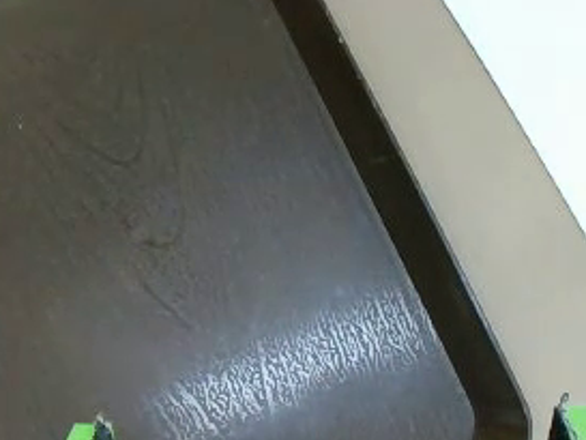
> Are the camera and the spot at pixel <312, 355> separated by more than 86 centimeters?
no
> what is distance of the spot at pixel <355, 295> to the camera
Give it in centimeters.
41.2
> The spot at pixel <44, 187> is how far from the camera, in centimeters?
40.1
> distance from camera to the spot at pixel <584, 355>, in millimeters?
429
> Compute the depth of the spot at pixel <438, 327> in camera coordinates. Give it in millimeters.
411
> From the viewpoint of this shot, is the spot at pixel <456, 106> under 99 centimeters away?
yes
